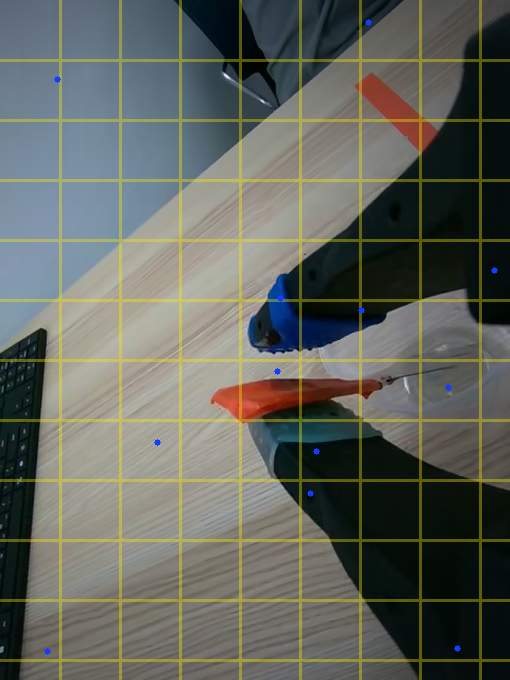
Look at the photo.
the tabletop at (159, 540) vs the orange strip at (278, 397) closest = orange strip
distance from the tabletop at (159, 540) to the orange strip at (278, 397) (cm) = 26.8
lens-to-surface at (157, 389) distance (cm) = 39.5
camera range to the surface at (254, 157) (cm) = 45.7
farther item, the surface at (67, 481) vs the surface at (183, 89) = surface at (183, 89)
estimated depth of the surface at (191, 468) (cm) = 33.5
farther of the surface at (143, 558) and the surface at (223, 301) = surface at (223, 301)
